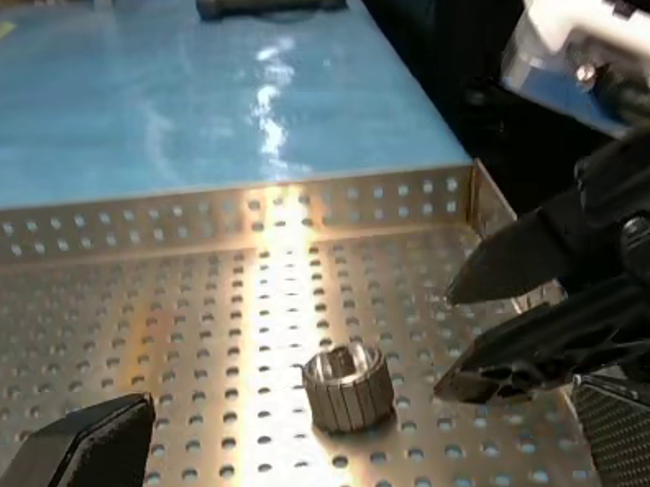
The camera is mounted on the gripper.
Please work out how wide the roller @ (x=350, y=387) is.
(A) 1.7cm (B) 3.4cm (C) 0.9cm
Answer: (B)
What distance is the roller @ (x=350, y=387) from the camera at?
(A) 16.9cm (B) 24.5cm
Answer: (B)
